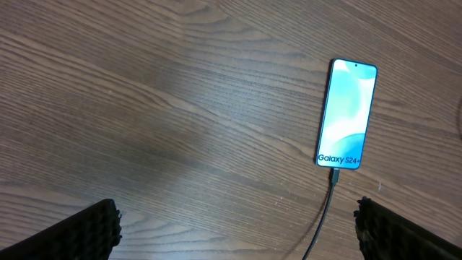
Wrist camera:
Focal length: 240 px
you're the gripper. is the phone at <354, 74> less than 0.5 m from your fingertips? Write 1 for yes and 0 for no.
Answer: 1
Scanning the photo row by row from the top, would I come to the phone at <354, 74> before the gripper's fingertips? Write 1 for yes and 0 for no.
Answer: 1
